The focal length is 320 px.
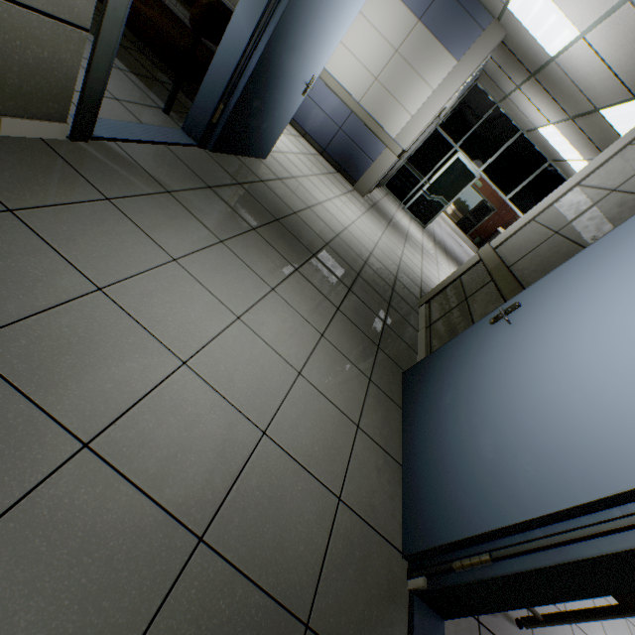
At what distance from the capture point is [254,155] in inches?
146

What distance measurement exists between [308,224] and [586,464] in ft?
10.2

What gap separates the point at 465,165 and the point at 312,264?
7723 millimetres

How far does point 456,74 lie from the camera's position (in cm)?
541

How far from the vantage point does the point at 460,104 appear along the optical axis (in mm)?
8227

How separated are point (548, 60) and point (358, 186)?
11.0 ft

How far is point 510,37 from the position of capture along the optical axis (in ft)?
16.6

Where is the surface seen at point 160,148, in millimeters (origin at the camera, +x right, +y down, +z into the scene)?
(-1266, -1362, 2557)

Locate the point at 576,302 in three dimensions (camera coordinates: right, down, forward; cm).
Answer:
(144, -9, 176)

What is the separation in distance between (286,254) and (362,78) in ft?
16.4

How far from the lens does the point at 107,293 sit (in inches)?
57.1

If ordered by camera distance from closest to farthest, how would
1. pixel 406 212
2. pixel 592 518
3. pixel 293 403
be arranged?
pixel 592 518 < pixel 293 403 < pixel 406 212

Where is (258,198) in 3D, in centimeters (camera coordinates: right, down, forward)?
(-59, -119, 318)

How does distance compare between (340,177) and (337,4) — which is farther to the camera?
(340,177)

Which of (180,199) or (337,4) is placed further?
(337,4)

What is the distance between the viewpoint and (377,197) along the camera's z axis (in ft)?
25.6

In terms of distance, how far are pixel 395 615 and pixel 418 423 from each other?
1012mm

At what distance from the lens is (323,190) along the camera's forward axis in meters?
4.98

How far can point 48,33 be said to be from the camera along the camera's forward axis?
4.83 feet

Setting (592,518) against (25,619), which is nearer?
(25,619)

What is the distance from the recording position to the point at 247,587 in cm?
109

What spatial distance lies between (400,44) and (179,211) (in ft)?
18.7

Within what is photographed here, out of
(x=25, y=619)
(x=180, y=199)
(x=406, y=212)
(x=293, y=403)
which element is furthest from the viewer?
(x=406, y=212)
